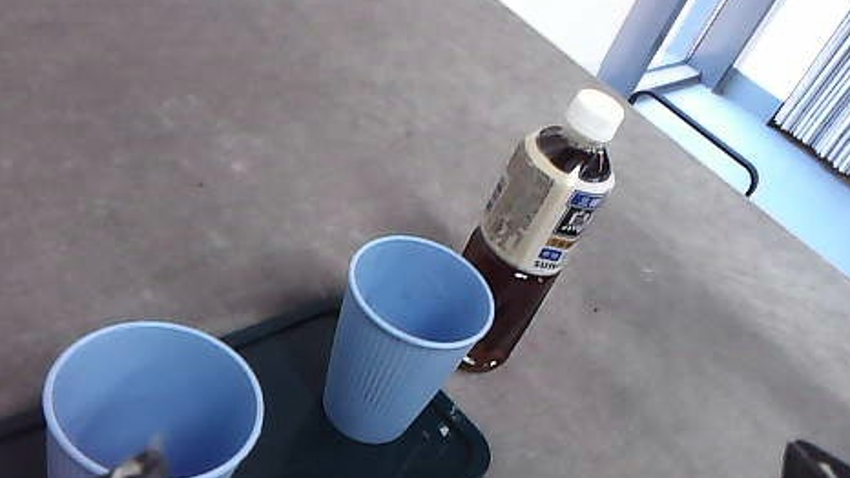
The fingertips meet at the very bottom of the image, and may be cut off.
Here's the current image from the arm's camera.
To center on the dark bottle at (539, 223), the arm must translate right.
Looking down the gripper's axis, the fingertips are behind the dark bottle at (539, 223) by 39 cm.
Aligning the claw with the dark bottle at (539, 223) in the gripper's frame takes 4 cm to the right and 8 cm down.
